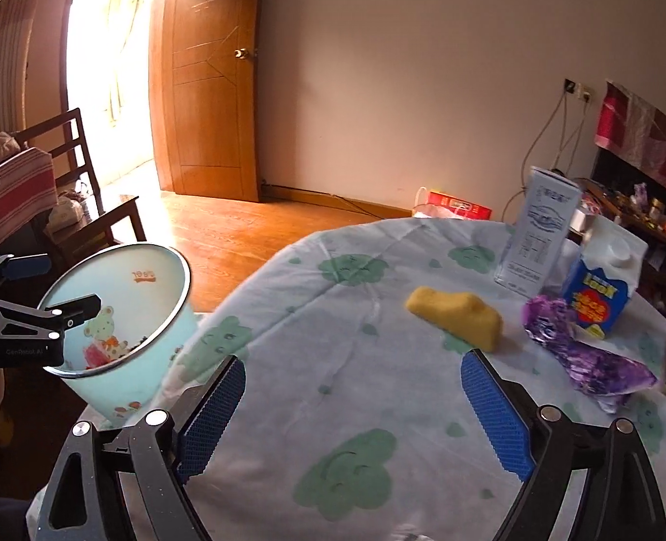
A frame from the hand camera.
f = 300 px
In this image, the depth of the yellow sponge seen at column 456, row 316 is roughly 9 inches.
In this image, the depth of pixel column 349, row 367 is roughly 8 inches.
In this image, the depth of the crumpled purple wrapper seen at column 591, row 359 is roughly 6 inches.
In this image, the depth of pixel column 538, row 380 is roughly 7 inches.
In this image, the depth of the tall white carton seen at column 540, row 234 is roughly 9 inches.
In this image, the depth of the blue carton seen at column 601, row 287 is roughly 8 inches.
